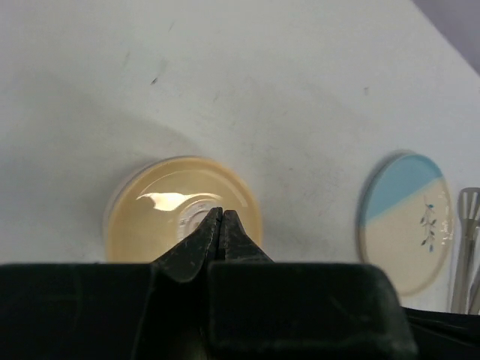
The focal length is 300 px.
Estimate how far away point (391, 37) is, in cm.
41.2
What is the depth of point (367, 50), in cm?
39.0
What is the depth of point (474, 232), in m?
0.482
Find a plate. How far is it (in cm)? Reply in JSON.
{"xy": [406, 219], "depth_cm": 42.4}
